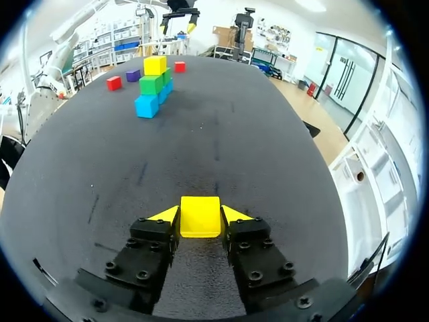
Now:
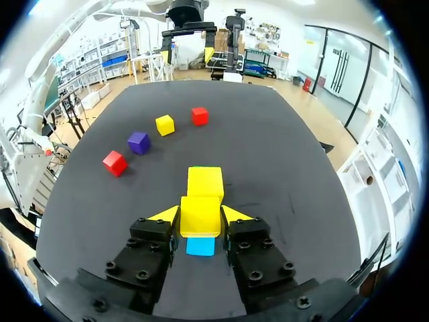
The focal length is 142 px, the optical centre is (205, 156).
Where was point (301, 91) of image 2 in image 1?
[305, 95]
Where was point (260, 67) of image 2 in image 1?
[267, 67]
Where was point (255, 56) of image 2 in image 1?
[263, 56]
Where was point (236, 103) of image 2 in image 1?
[214, 67]
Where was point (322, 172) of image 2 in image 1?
[278, 107]
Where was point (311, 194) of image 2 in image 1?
[258, 110]
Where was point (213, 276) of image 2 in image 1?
[146, 130]
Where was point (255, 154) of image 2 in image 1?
[212, 85]
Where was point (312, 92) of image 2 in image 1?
[315, 97]
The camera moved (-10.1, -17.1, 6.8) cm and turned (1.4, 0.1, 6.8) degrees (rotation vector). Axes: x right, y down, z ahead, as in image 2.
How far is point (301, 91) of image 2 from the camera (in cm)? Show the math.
Same point in image 1: (305, 95)
Lens distortion: too large to triangulate
Depth by eye ≈ 302.7 cm
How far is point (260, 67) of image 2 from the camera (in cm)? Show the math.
Same point in image 1: (267, 67)
Lens distortion: too large to triangulate
Depth by eye ≈ 321.8 cm
